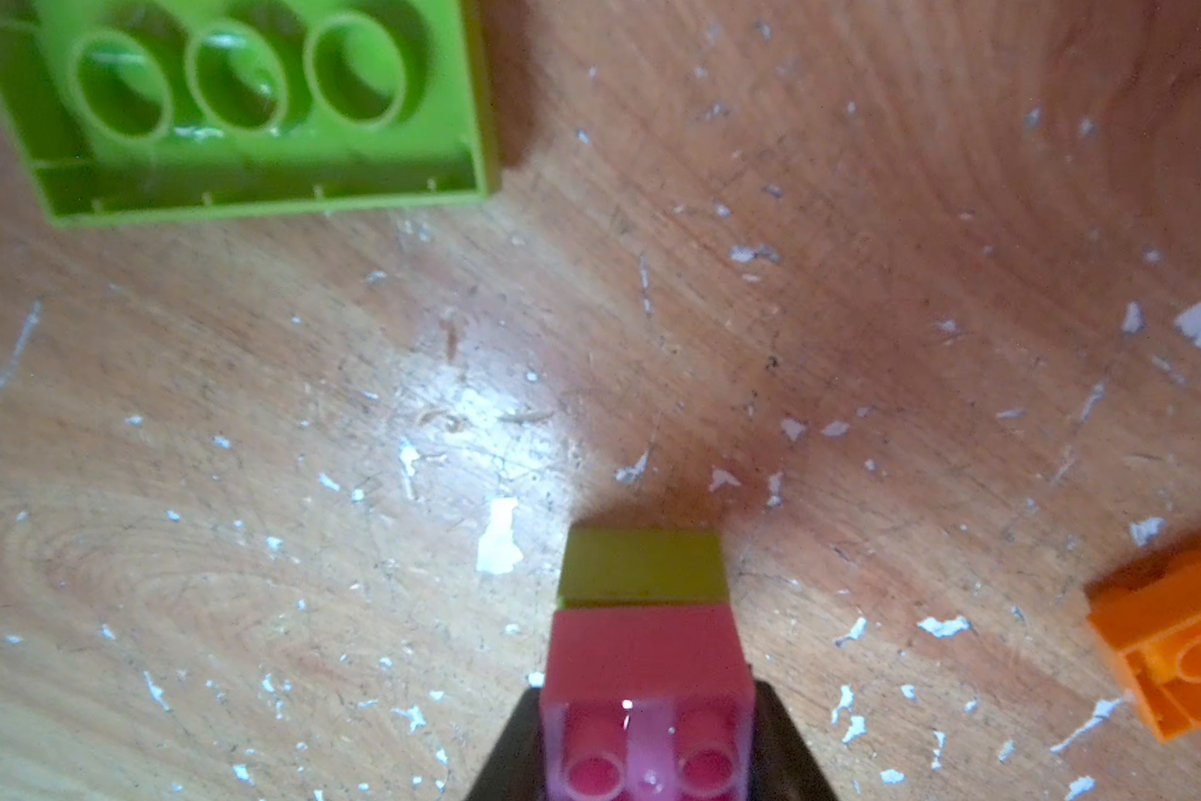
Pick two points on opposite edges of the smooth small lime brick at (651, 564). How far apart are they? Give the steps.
Actual size ≈ 3.2 cm
Edges: (561, 567), (723, 562)
Size in the image = √((723 − 561)² + (567 − 562)²) = 162 px
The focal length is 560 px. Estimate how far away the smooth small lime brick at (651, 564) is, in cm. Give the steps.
Depth = focal length × actual size ÷ size in the image = 560 × 3.2 ÷ 162 = 11.1 cm
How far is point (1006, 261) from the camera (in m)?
0.097
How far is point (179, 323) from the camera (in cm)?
10.2
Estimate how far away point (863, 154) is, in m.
0.090
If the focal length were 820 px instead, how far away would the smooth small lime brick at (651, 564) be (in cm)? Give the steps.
Depth = focal length × actual size ÷ size in the image = 820 × 3.2 ÷ 162 = 16.2 cm
